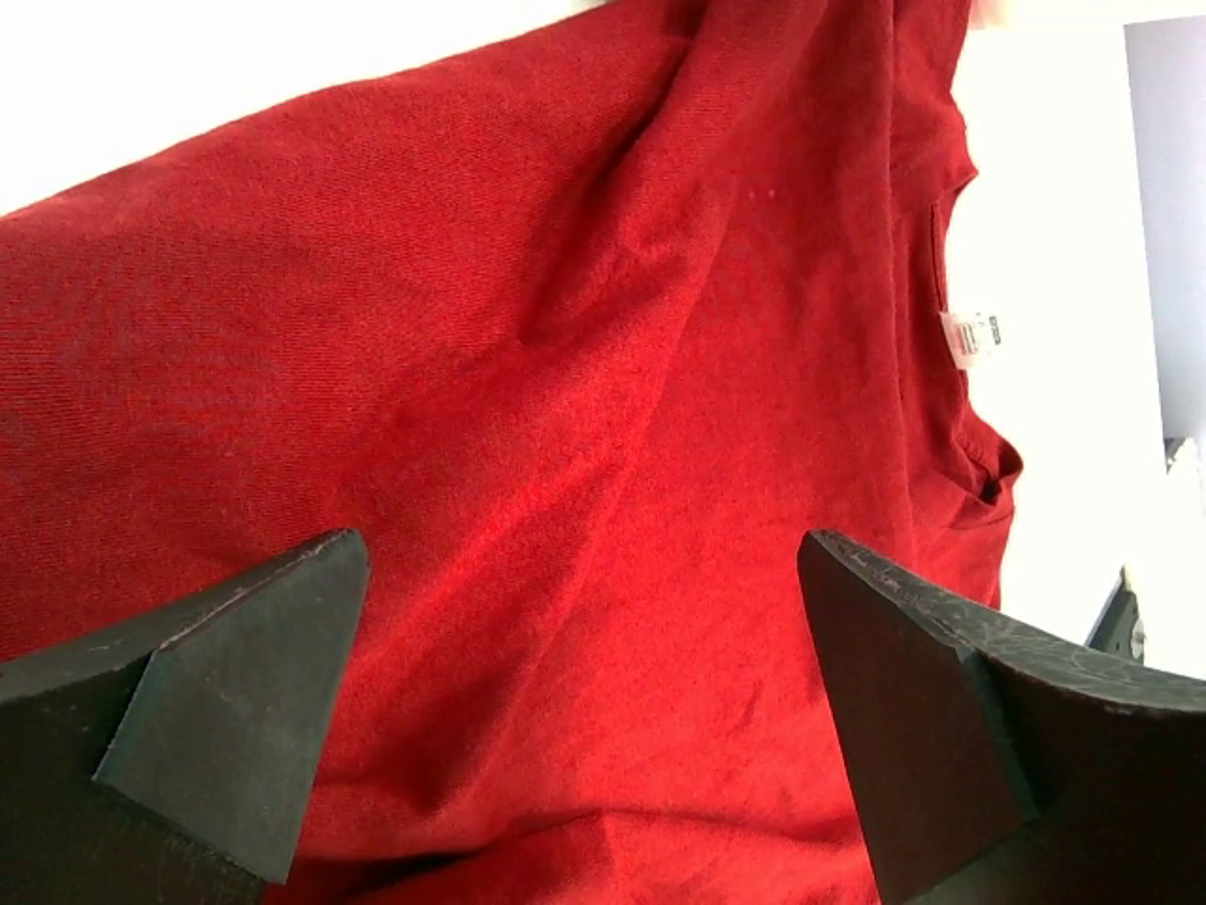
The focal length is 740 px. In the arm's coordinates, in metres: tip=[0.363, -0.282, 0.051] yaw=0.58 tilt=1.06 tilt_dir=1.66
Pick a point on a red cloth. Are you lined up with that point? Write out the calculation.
Red cloth: pixel (558, 310)
Where the gripper would land if it went straight down: (506, 532)
Offset right in the image ≈ 0.014 m
Offset up in the image ≈ 0.052 m
Image right, in the arm's axes = (cos(yaw), sin(yaw)) = (cos(0.58), sin(0.58)) = (0.836, 0.548)
Image up, in the arm's axes = (-sin(yaw), cos(yaw)) = (-0.548, 0.836)
Move = offset right × image right + offset up × image up = 0.014 × (0.836, 0.548) + 0.052 × (-0.548, 0.836) = (-0.017, 0.051) m
Goal = tip + move = (0.363, -0.282) + (-0.017, 0.051) = (0.346, -0.231) m
Length of the move = √((-0.017)² + 0.051²) = 0.054 m
Lined up (within 0.02 m)? 0.054 ≥ 0.02, so no
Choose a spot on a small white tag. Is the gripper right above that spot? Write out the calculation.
Small white tag: pixel (973, 330)
Where the gripper would land if it went straight down: (506, 532)
Offset right in the image ≈ 0.216 m
Offset up in the image ≈ 0.067 m
Image right, in the arm's axes = (cos(yaw), sin(yaw)) = (cos(0.58), sin(0.58)) = (0.836, 0.548)
Image up, in the arm's axes = (-sin(yaw), cos(yaw)) = (-0.548, 0.836)
Move = offset right × image right + offset up × image up = 0.216 × (0.836, 0.548) + 0.067 × (-0.548, 0.836) = (0.144, 0.174) m
Goal = tip + move = (0.363, -0.282) + (0.144, 0.174) = (0.507, -0.108) m
Length of the move = √(0.144² + 0.174²) = 0.226 m
Lined up (within 0.02 m)? 0.226 ≥ 0.02, so no
